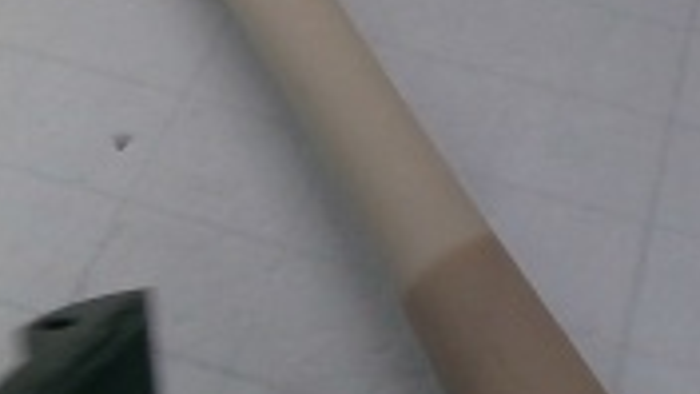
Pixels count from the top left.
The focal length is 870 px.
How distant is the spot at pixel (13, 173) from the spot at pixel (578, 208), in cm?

approx 8.1 cm

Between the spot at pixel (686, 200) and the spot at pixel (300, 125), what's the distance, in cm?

roughly 5.8 cm

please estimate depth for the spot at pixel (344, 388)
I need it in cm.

11.0 cm from the camera.

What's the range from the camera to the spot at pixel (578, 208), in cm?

It's about 12.3 cm away.

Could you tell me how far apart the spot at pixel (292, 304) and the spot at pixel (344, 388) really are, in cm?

Close to 1.4 cm.

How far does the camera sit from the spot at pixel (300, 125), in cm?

I'd say 13.2 cm.

